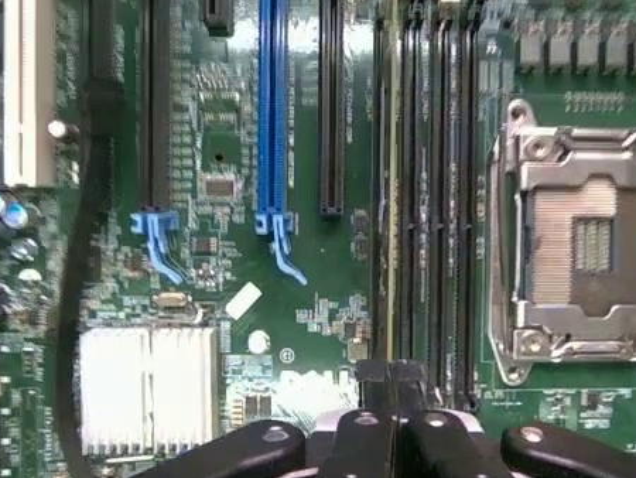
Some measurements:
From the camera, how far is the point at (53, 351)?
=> 208 millimetres
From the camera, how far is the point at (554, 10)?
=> 192 millimetres
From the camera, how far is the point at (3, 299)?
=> 205 millimetres
